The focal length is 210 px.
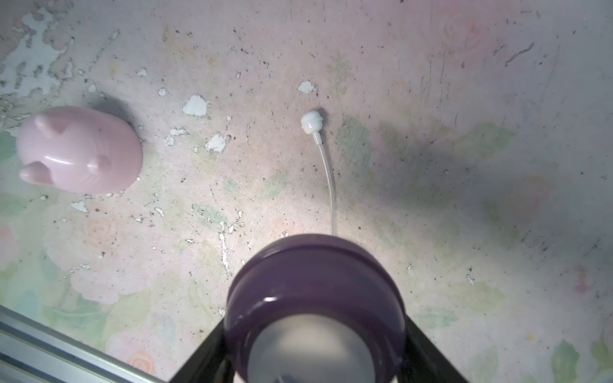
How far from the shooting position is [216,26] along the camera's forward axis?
0.189 m

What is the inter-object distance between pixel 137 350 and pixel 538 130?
42.9cm

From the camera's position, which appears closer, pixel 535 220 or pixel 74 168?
pixel 74 168

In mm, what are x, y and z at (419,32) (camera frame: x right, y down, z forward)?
(96, -136, 188)

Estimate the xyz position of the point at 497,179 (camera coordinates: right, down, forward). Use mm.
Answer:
(173, -16, 197)

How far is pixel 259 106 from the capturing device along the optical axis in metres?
0.194

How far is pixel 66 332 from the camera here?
21.3cm

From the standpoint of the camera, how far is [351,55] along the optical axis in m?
0.190

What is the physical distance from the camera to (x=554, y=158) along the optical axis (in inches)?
7.69

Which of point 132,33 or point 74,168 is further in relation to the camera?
point 132,33

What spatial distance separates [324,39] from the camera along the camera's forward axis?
18.9 centimetres

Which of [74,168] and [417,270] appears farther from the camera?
[417,270]

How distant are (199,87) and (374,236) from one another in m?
0.205

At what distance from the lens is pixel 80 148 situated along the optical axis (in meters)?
0.155

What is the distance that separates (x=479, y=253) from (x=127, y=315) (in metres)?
0.345

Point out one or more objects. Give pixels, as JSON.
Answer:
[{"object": "round purple collar", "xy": [315, 285]}, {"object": "thin clear straw", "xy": [332, 206]}]

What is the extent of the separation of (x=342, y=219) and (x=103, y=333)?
25.9 centimetres

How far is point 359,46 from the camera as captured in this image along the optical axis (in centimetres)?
19.0
